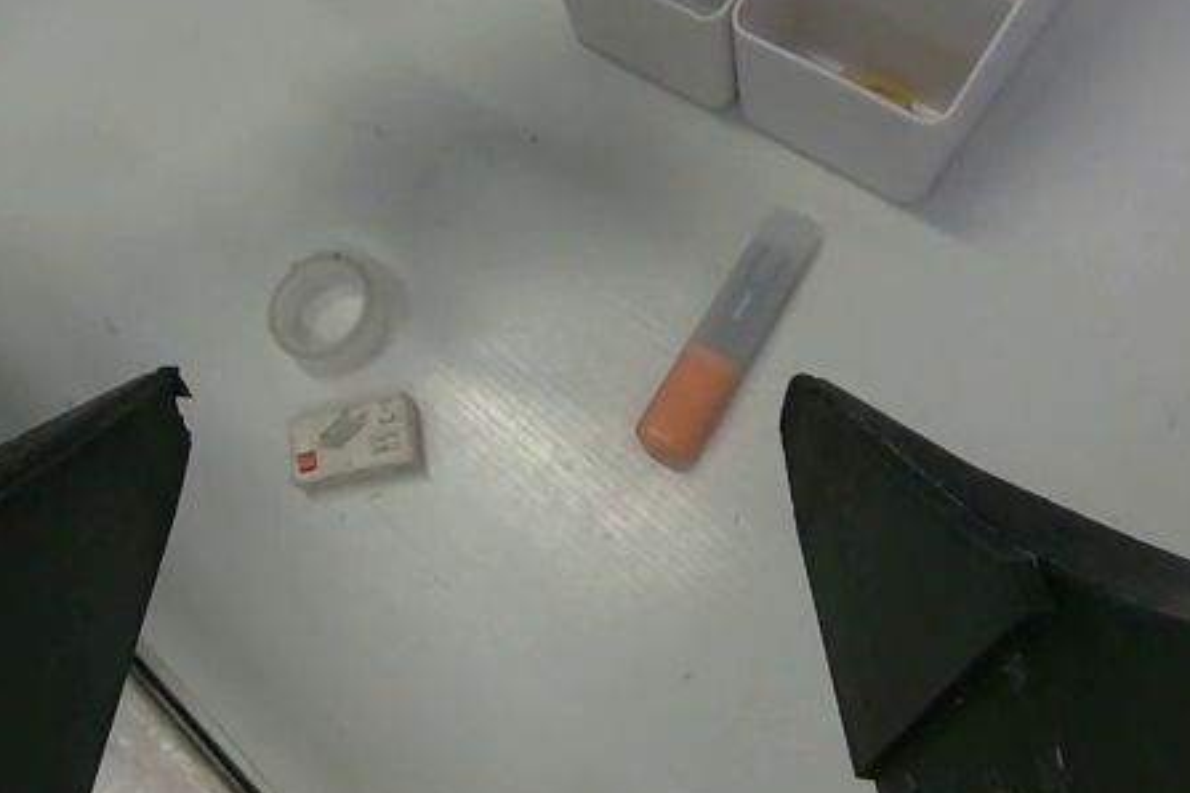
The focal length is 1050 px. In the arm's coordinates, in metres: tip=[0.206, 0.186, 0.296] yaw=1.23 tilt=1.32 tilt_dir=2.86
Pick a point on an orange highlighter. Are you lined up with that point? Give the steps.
Orange highlighter: pixel (685, 413)
Going straight down, the gripper lands at: (670, 629)
Gap right in the image: about 0.011 m
Gap up in the image: about 0.078 m
Image right, in the arm's axes = (cos(yaw), sin(yaw)) = (cos(1.23), sin(1.23)) = (0.334, 0.942)
Image up, in the arm's axes = (-sin(yaw), cos(yaw)) = (-0.942, 0.334)
Move = gap right * image right + gap up * image up = 0.011 * (0.334, 0.942) + 0.078 * (-0.942, 0.334) = (-0.070, 0.036) m
New position = tip + move = (0.206, 0.186) + (-0.070, 0.036) = (0.136, 0.222) m
Length of the move = sqrt((-0.070)^2 + 0.036^2) = 0.079 m
Lined up (within 0.02 m)? 0.079 >= 0.02, so no
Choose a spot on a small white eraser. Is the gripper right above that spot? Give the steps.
Small white eraser: pixel (371, 440)
Going straight down, the gripper lands at: (670, 629)
Gap right in the image: about -0.118 m
Gap up in the image: about 0.075 m
Image right, in the arm's axes = (cos(yaw), sin(yaw)) = (cos(1.23), sin(1.23)) = (0.334, 0.942)
Image up, in the arm's axes = (-sin(yaw), cos(yaw)) = (-0.942, 0.334)
Move = gap right * image right + gap up * image up = -0.118 * (0.334, 0.942) + 0.075 * (-0.942, 0.334) = (-0.110, -0.086) m
New position = tip + move = (0.206, 0.186) + (-0.110, -0.086) = (0.096, 0.100) m
Length of the move = sqrt((-0.110)^2 + (-0.086)^2) = 0.140 m
Lined up (within 0.02 m)? 0.140 >= 0.02, so no
